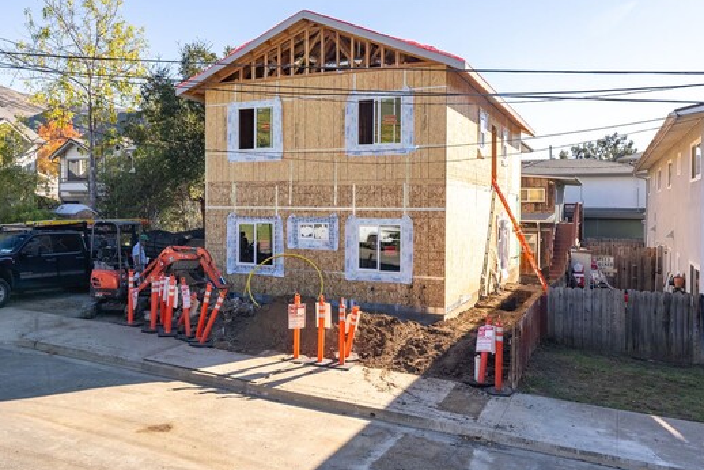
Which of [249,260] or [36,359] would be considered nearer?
[36,359]

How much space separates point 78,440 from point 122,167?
63.6ft

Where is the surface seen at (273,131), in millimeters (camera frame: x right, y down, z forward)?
(-2089, -2776, 15189)

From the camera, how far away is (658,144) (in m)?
18.1

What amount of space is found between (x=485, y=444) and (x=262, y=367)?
4332 mm

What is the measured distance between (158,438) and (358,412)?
2.88 m

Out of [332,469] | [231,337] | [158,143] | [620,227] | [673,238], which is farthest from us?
[620,227]

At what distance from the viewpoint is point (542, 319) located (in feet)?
45.2

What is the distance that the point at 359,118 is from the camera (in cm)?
1430

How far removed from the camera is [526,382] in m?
10.2

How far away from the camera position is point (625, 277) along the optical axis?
23.1m

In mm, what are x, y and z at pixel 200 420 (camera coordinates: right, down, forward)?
(-2102, 2565, 7970)

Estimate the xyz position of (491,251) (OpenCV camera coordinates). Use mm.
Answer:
(4452, 533, 18775)

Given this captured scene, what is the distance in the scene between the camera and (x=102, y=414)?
7947mm

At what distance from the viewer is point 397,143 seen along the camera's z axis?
1396 cm

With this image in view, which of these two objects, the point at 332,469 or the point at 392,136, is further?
the point at 392,136

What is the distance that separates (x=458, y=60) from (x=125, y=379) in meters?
9.50

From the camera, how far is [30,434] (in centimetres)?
709

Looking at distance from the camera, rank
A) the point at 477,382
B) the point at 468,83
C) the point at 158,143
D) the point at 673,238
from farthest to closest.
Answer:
the point at 158,143
the point at 673,238
the point at 468,83
the point at 477,382

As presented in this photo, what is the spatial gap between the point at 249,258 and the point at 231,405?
7413 mm

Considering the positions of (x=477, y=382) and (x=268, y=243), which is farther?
(x=268, y=243)

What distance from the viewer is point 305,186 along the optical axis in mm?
14936

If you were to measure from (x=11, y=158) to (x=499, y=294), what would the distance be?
16.7m
